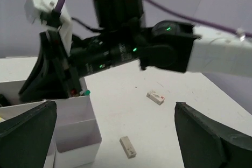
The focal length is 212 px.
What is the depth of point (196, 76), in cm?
92.1
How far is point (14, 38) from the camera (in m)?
0.694
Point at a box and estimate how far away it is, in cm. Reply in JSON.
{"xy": [75, 134], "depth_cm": 45.1}
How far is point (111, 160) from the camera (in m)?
0.489
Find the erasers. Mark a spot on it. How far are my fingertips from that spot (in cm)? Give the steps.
Where the fingertips would meet: at (114, 106), depth ≈ 14.9 cm
Erasers: at (127, 146), depth ≈ 51.8 cm
Ahead = object depth - fingertip depth = 51.8 - 14.9 = 36.9 cm
Right of the fingertips ≈ 2.0 cm
Down from the fingertips ≈ 14.1 cm
Straight-line distance = √(ahead² + right² + down²) = √(36.9² + 2.0² + 14.1²) = 39.6 cm
